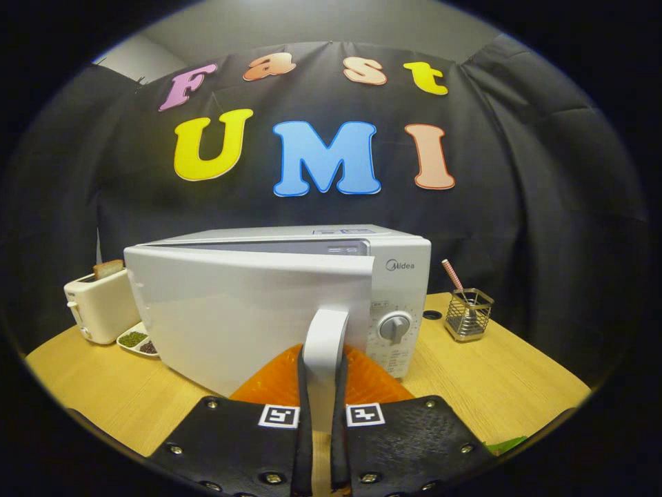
Operator: How far does the point at (431, 375) lie from the point of view of this shot?
Robot: 28cm
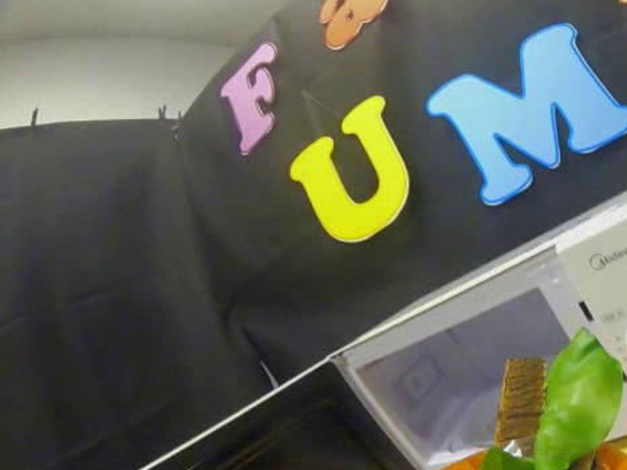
Operator: How far does the white microwave at pixel (607, 312) lie from the point of view of this shot?
Robot: 28cm
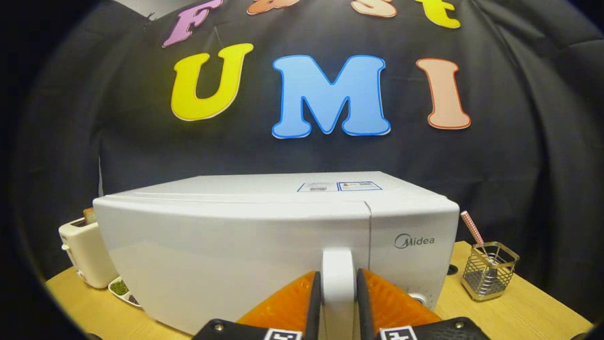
Operator: How far does the white microwave at pixel (250, 251) lie from the point of view of this shot?
Robot: 14cm
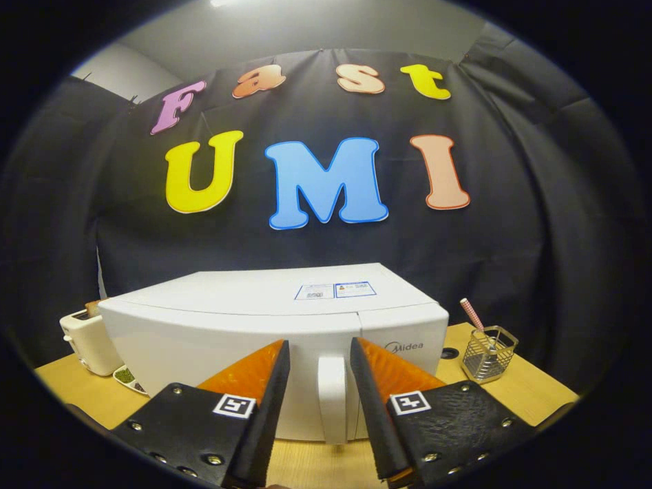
Operator: How far does the pink-and-white striped straw at pixel (472, 313) lie from the point of view of this shot?
Robot: 33cm
